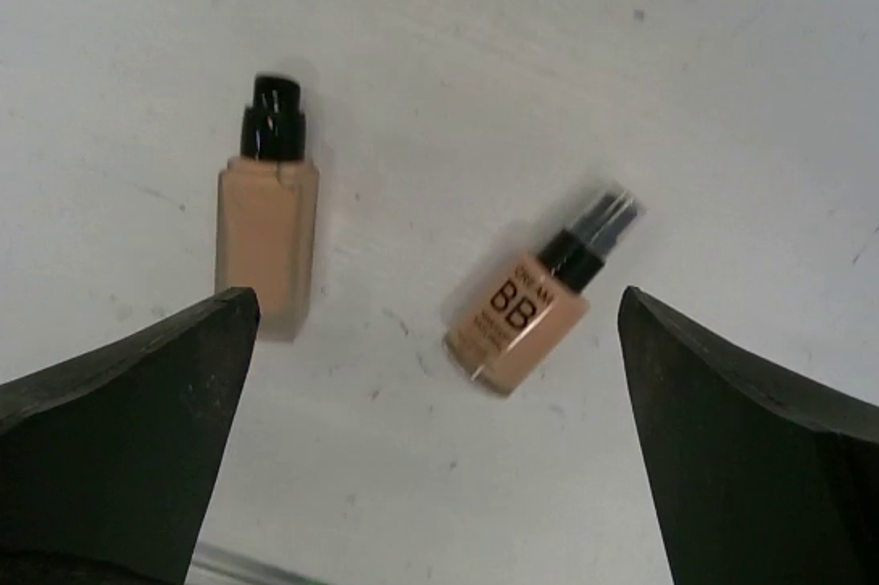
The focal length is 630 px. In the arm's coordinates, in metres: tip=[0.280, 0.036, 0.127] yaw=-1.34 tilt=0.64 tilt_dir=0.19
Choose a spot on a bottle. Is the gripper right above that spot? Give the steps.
Bottle: at (266, 186)
Going straight down, the gripper lands at: (439, 204)
Error right in the image ≈ -0.062 m
Error up in the image ≈ 0.013 m
Image right, in the arm's axes = (cos(yaw), sin(yaw)) = (cos(-1.34), sin(-1.34)) = (0.229, -0.973)
Image up, in the arm's axes = (-sin(yaw), cos(yaw)) = (0.973, 0.229)
Move = error right · image right + error up · image up = -0.062 · (0.229, -0.973) + 0.013 · (0.973, 0.229) = (-0.002, 0.063) m
New position = tip + move = (0.280, 0.036) + (-0.002, 0.063) = (0.278, 0.099) m
Distance to move = √((-0.002)² + 0.063²) = 0.063 m
Lined up (within 0.02 m)? 0.063 ≥ 0.02, so no
